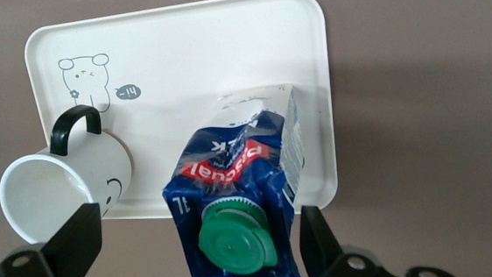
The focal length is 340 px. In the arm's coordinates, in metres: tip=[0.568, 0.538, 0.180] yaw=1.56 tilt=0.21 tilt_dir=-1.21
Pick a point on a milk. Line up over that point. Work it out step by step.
Milk: pixel (237, 169)
Going straight down, the gripper lands at: (204, 214)
Offset right in the picture: about 0.016 m
Offset up in the picture: about 0.020 m
Picture right, in the arm's axes = (cos(yaw), sin(yaw)) = (cos(1.56), sin(1.56)) = (0.011, 1.000)
Picture up, in the arm's axes = (-sin(yaw), cos(yaw)) = (-1.000, 0.011)
Move = offset right * picture right + offset up * picture up = 0.016 * (0.011, 1.000) + 0.020 * (-1.000, 0.011) = (-0.020, 0.016) m
Target = tip + move = (0.568, 0.538) + (-0.020, 0.016) = (0.548, 0.554) m
Length of the move = sqrt((-0.020)^2 + 0.016^2) = 0.026 m
Lined up before the move (within 0.02 m)? 0.026 >= 0.02, so no
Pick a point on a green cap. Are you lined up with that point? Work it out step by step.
Green cap: pixel (237, 234)
Going straight down, the gripper lands at: (204, 214)
Offset right in the picture: about 0.020 m
Offset up in the picture: about 0.003 m
Picture right, in the arm's axes = (cos(yaw), sin(yaw)) = (cos(1.56), sin(1.56)) = (0.011, 1.000)
Picture up, in the arm's axes = (-sin(yaw), cos(yaw)) = (-1.000, 0.011)
Move = offset right * picture right + offset up * picture up = 0.020 * (0.011, 1.000) + 0.003 * (-1.000, 0.011) = (-0.003, 0.020) m
Target = tip + move = (0.568, 0.538) + (-0.003, 0.020) = (0.565, 0.558) m
Length of the move = sqrt((-0.003)^2 + 0.020^2) = 0.02022 m
Lined up (within 0.02 m)? 0.02022 >= 0.02, so no
